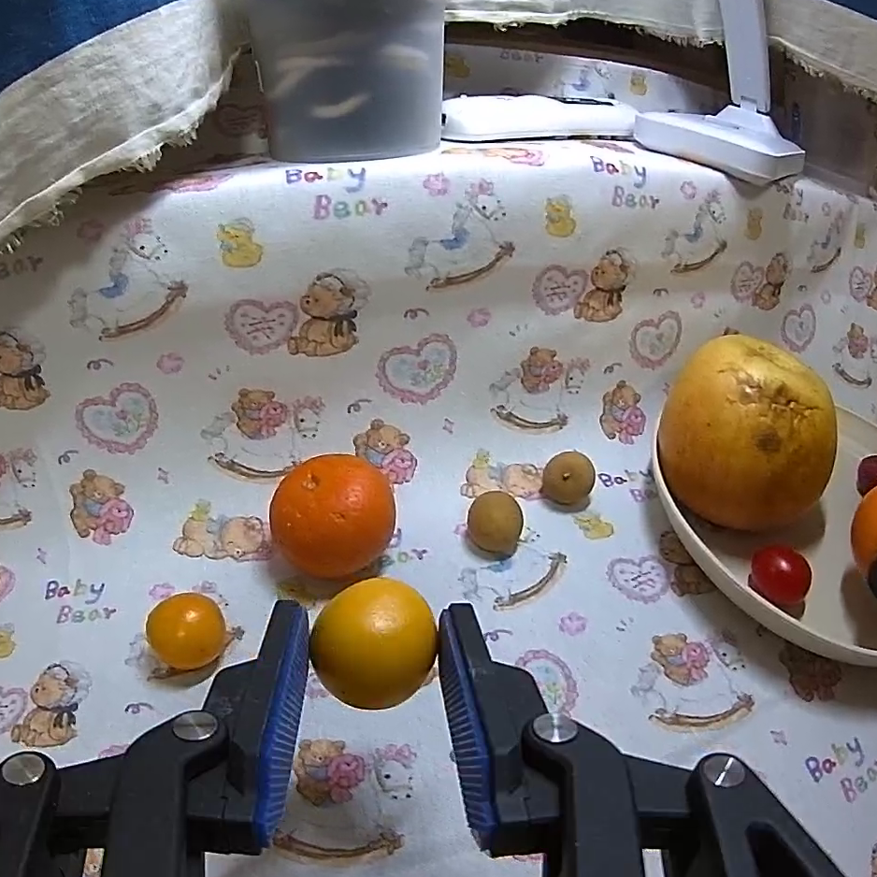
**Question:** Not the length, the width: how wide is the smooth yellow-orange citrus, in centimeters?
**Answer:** 2.8 centimeters

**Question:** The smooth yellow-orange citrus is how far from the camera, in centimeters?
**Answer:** 11.0 centimeters

